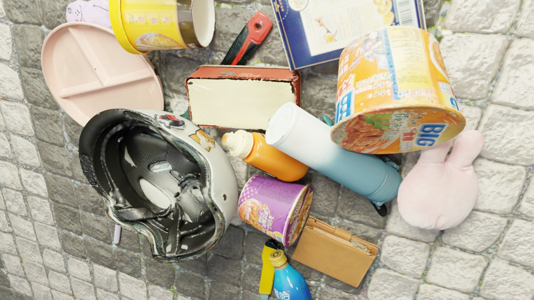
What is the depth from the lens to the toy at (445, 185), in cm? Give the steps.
Edges: (444, 142), (443, 229)
Physical size parallel to the image plane ≈ 12.4 cm
Apparent size = √((444 - 443)² + (229 - 142)²) = 87 px
Focal length ≈ 380 px
Distance = focal length × physical size / apparent size = 380 × 12.4 / 87 = 54.2 cm
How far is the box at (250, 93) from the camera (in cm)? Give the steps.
Edges: (187, 94), (301, 100)
Physical size parallel to the image plane ≈ 17.2 cm
Apparent size = √((301 - 187)² + (100 - 94)²) = 114 px
Distance = focal length × physical size / apparent size = 380 × 17.2 / 114 = 57.3 cm
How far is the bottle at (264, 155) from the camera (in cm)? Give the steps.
Edges: (225, 133), (305, 175)
Physical size parallel to the image plane ≈ 13.8 cm
Apparent size = √((305 - 225)² + (175 - 133)²) = 90 px
Distance = focal length × physical size / apparent size = 380 × 13.8 / 90 = 58.3 cm
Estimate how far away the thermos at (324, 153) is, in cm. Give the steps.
Edges: (270, 118), (398, 189)
Physical size parallel to the image plane ≈ 20.7 cm
Apparent size = √((398 - 270)² + (189 - 118)²) = 146 px
Distance = focal length × physical size / apparent size = 380 × 20.7 / 146 = 53.9 cm
